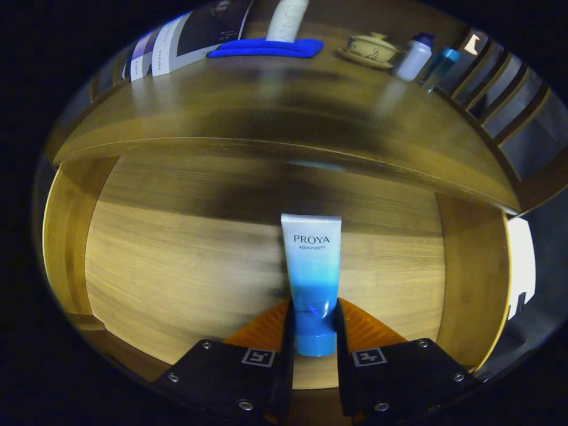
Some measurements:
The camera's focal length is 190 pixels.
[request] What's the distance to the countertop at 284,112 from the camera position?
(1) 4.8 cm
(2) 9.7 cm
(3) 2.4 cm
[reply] 2
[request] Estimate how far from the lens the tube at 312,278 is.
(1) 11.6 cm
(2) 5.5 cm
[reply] 1
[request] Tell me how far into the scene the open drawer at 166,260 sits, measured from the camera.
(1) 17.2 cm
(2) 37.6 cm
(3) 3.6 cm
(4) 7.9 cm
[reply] 1
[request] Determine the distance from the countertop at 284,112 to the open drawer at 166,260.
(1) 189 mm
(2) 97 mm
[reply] 1
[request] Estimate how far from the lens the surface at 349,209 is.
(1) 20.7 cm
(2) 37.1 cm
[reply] 1
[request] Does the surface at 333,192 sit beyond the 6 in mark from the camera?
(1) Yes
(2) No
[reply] 1
